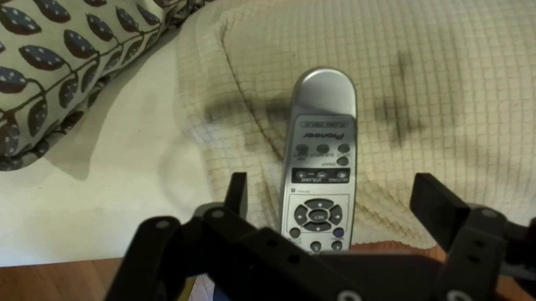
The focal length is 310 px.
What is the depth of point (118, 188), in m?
0.225
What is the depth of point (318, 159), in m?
0.179
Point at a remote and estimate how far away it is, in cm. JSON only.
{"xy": [317, 197], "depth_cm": 18.8}
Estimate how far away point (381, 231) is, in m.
0.226
